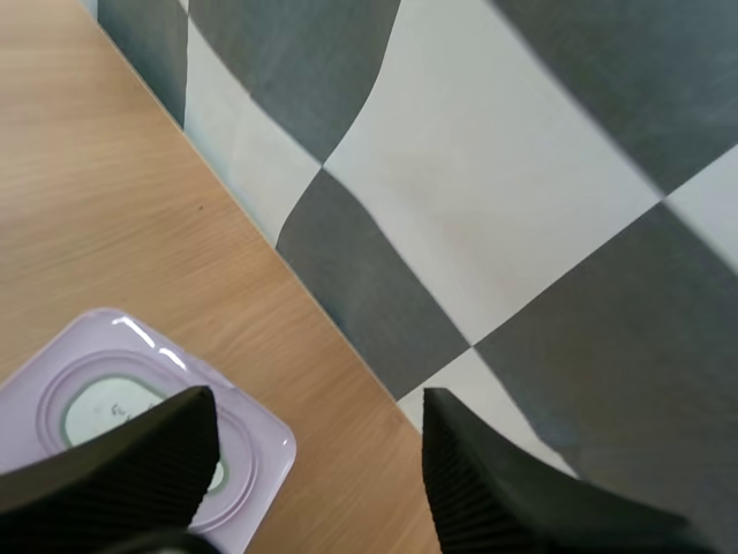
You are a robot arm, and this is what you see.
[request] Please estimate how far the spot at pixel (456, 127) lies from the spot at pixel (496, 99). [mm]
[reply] About 29 mm
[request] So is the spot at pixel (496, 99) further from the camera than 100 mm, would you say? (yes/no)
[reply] Yes
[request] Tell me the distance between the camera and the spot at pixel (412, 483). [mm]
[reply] About 301 mm
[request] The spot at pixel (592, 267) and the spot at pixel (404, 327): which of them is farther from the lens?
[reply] The spot at pixel (404, 327)
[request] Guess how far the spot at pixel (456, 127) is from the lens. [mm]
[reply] About 211 mm
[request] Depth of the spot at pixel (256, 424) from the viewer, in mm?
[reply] About 201 mm
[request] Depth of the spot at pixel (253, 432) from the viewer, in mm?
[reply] About 199 mm
